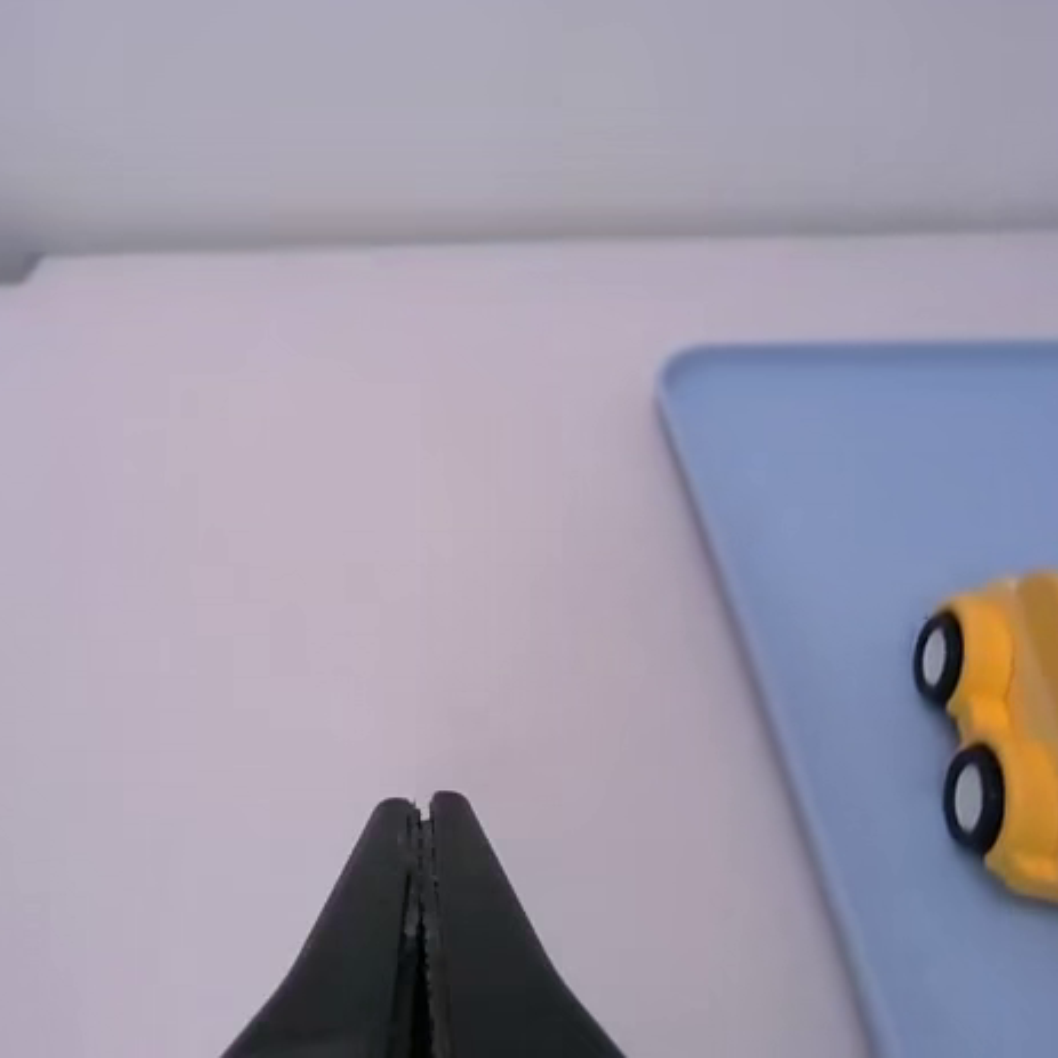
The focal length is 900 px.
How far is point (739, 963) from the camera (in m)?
0.225
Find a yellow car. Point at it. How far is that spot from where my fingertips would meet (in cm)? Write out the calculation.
Where the fingertips would meet: at (425, 848), depth ≈ 9.5 cm
Yellow car: at (1034, 659), depth ≈ 24.0 cm
Ahead = object depth - fingertip depth = 24.0 - 9.5 = 14.5 cm
Right of the fingertips ≈ 16.6 cm
Down from the fingertips ≈ 0.3 cm
Total distance = sqrt(ahead^2 + right^2 + down^2) = sqrt(14.5^2 + 16.6^2 + 0.3^2) = 22.0 cm
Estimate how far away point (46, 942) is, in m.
0.232
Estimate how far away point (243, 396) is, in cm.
41.0
